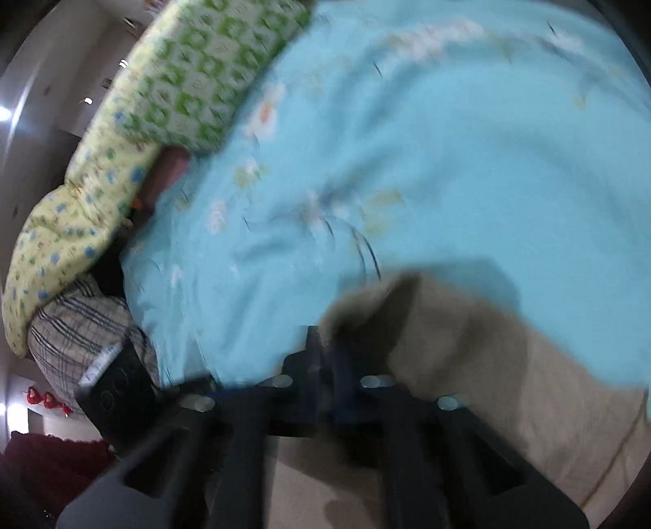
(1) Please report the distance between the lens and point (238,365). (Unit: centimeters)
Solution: 21.3 cm.
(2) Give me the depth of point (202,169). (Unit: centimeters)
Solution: 39.1 cm.
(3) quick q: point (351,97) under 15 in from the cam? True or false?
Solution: True.
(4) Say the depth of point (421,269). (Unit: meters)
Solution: 0.122 m.
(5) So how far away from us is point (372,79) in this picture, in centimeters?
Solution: 16.4 cm.
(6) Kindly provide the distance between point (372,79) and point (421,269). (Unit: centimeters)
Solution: 16.3 cm.
